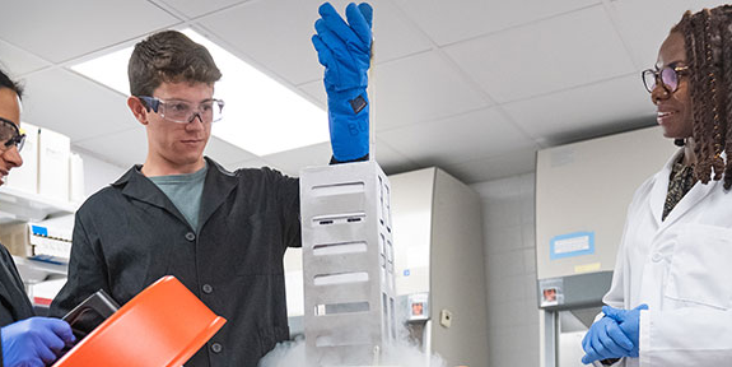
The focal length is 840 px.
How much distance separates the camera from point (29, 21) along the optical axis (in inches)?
130

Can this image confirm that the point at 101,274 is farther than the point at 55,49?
No

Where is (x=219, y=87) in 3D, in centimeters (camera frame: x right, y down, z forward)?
(-66, -43, 386)

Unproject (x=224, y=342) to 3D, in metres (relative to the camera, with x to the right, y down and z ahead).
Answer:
(-0.22, 0.25, 1.31)

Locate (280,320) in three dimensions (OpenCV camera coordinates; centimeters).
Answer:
(-14, 23, 138)

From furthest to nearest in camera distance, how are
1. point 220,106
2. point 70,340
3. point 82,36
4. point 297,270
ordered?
1. point 297,270
2. point 82,36
3. point 220,106
4. point 70,340

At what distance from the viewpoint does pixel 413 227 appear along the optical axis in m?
4.77

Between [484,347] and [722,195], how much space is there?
389 cm

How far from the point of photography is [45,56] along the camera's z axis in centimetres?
358

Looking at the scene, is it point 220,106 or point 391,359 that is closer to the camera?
point 391,359

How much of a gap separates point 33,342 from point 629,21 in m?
2.89

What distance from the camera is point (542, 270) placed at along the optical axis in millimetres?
4381

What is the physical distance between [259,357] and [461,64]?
103 inches

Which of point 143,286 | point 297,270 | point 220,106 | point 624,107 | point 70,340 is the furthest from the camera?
point 297,270

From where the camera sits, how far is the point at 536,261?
14.9 feet

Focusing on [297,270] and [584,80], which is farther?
[297,270]

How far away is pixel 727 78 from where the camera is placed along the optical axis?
57.3 inches

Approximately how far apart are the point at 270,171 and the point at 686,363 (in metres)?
0.78

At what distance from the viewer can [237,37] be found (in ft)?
11.3

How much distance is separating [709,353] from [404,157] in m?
3.71

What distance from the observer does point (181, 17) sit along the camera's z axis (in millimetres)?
3304

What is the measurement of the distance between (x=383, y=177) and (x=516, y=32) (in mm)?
2441

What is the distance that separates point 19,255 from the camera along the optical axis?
11.4 feet
